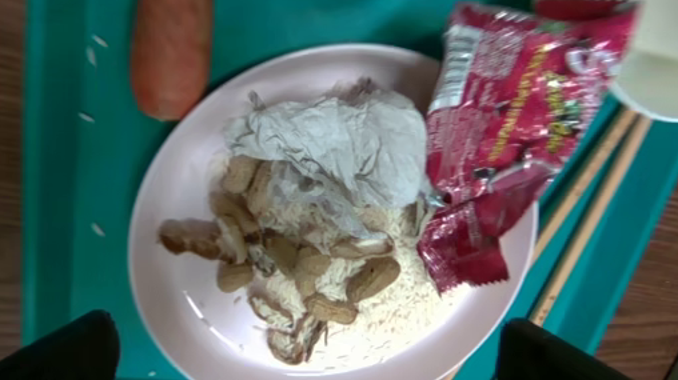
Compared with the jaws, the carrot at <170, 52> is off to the left.
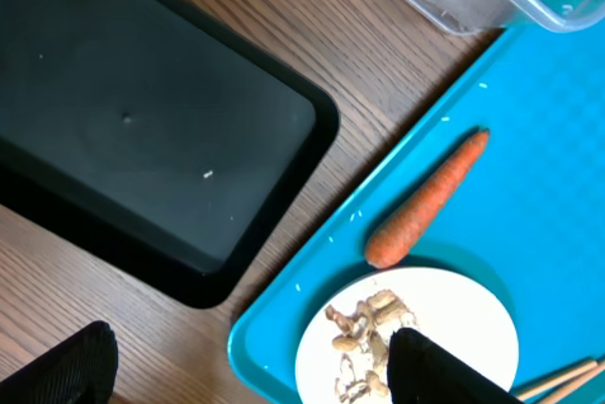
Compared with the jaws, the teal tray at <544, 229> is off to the right.
